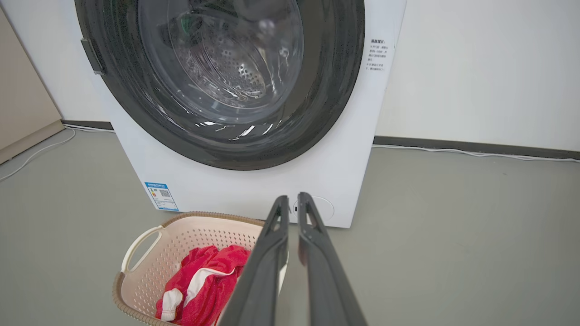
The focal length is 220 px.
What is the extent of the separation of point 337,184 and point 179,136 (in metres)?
0.378

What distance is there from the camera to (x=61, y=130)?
1224 mm

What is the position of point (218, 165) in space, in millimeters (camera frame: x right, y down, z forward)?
(-165, 6, 524)

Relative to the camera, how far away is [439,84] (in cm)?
77.0

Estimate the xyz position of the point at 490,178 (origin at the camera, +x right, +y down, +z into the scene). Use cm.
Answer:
(69.5, 5.1, 75.9)

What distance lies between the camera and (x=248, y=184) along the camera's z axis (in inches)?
22.87

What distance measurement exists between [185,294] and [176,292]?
24mm

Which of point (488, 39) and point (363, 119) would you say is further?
point (488, 39)

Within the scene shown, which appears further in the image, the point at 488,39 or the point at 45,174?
the point at 45,174

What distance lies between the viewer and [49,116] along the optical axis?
1.148 metres

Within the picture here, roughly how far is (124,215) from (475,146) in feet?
4.284

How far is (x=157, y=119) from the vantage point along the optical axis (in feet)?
1.573

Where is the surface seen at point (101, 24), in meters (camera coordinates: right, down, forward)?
(-0.326, -0.243, 0.376)

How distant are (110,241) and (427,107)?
113.0cm

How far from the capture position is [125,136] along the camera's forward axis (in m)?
0.538

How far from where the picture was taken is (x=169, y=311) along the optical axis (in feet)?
1.272

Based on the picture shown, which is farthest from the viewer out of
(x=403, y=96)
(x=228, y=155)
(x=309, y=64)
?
(x=403, y=96)

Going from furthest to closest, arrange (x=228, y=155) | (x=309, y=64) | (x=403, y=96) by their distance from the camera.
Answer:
(x=403, y=96)
(x=228, y=155)
(x=309, y=64)

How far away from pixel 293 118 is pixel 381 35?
0.200m

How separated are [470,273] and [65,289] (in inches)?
38.41

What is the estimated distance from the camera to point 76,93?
1.101 metres

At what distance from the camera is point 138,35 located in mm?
405

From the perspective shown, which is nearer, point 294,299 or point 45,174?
point 294,299
